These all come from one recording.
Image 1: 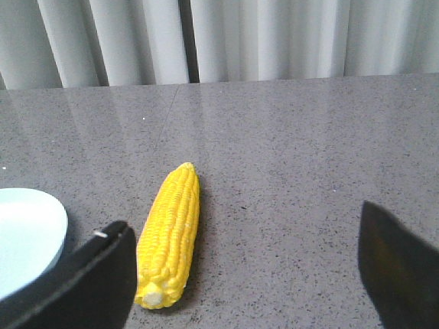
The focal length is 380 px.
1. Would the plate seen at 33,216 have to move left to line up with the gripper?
no
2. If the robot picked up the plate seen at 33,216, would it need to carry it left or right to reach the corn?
right
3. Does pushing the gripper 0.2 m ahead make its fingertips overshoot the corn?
yes
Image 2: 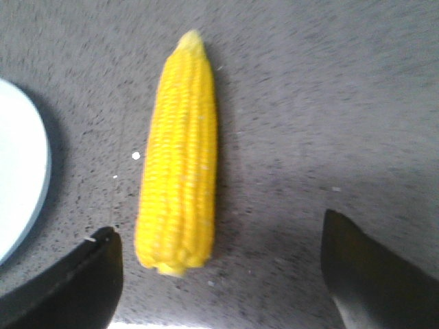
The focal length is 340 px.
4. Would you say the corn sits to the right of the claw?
no
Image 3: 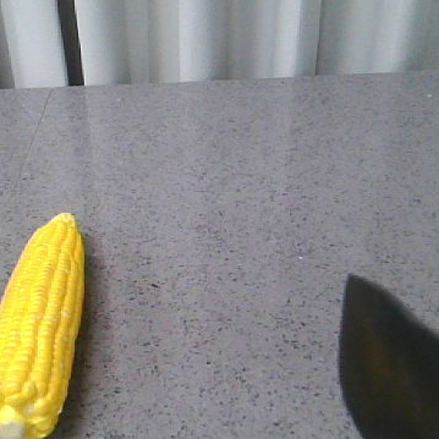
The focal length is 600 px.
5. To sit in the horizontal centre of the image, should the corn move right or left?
right
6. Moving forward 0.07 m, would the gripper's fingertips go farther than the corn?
no
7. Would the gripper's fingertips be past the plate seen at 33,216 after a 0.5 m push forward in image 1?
yes
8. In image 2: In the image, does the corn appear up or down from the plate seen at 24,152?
down
